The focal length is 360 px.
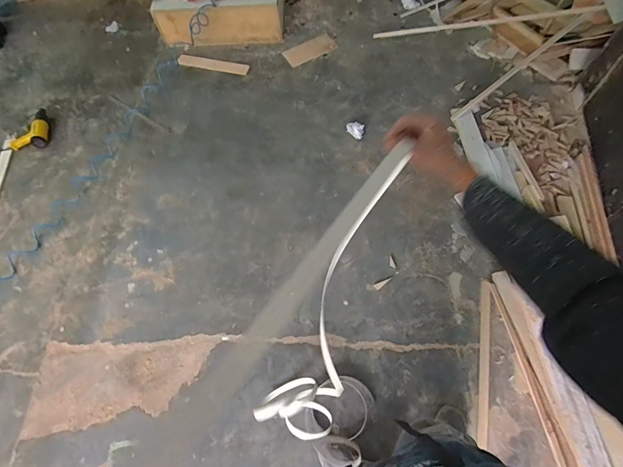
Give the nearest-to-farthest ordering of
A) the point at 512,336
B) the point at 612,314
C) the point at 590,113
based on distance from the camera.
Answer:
1. the point at 612,314
2. the point at 512,336
3. the point at 590,113

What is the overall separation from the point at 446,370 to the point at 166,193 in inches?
54.17

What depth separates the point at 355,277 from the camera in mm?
1448

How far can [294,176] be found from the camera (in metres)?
1.690

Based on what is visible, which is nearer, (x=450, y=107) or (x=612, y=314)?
(x=612, y=314)

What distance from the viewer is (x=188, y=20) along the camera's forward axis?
181.3 centimetres

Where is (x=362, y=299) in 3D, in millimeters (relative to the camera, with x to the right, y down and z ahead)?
(200, 262, 1415)

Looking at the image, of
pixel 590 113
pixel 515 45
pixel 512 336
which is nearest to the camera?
pixel 512 336

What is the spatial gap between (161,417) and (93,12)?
2.285m

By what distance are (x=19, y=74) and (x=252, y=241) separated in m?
1.644

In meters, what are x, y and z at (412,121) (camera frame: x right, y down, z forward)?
(0.157, -0.173, 0.553)

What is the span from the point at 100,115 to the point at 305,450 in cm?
182.7

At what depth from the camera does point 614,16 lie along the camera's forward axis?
60.61 inches

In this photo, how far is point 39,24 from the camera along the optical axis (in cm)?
210.2

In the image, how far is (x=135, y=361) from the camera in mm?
1369

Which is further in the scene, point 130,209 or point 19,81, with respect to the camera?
point 19,81

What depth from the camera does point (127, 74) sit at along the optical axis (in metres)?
1.921

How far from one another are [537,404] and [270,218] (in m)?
1.199

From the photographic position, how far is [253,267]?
59.10 inches

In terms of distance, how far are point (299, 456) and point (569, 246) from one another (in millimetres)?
1212

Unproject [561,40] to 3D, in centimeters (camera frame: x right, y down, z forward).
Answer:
(118.3, -91.5, 169.5)

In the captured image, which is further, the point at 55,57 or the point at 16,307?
the point at 55,57

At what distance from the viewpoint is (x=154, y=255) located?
1.530m
